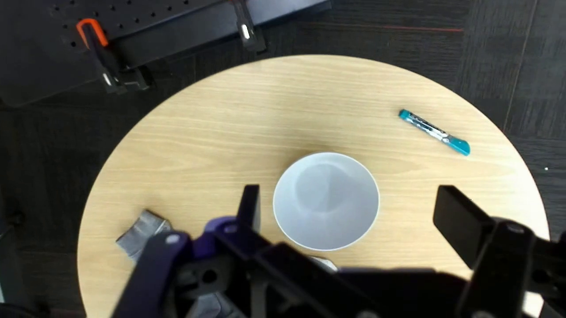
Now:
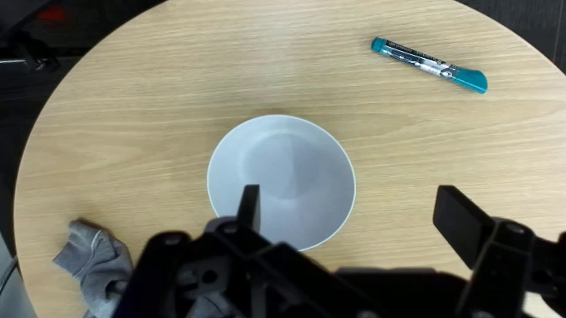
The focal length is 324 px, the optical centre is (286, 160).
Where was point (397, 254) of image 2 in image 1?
[391, 261]
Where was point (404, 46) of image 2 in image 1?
[421, 118]
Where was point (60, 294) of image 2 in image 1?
[109, 271]
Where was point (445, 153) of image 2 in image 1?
[435, 192]
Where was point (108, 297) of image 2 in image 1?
hidden
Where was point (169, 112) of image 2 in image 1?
[243, 137]
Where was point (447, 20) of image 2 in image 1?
[450, 105]
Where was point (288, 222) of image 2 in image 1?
[322, 229]
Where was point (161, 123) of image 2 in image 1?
[235, 144]
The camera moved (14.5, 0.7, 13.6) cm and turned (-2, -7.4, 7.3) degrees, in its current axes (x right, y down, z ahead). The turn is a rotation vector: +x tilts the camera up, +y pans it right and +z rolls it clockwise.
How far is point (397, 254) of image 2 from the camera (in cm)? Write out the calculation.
Same point in image 1: (391, 261)
Lens distortion: small
Without the rotation = (391, 261) rotated by (2, 7.4, -7.3) degrees = (450, 236)
Shift in x = 450 − 397 = 53 px
Pixels from centre = 450 − 286 = 164 px
Depth = (focal length × move right − pixels from centre × move ahead) ÷ shift = (324 × 14.5 − 164 × 13.6) ÷ 53 = (4698 − 2230.4) ÷ 53 = 2467.6 ÷ 53 = 46.6 cm
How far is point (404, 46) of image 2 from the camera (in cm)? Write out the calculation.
Same point in image 1: (421, 118)
Lens distortion: small
Without the rotation = (421, 118) rotated by (2, 7.4, -7.3) degrees = (466, 82)
Shift in x = 466 − 404 = 62 px
Pixels from centre = 466 − 286 = 180 px
Depth = (focal length × move right − pixels from centre × move ahead) ÷ shift = (324 × 14.5 − 180 × 13.6) ÷ 62 = (4698 − 2448) ÷ 62 = 2250 ÷ 62 = 36.3 cm
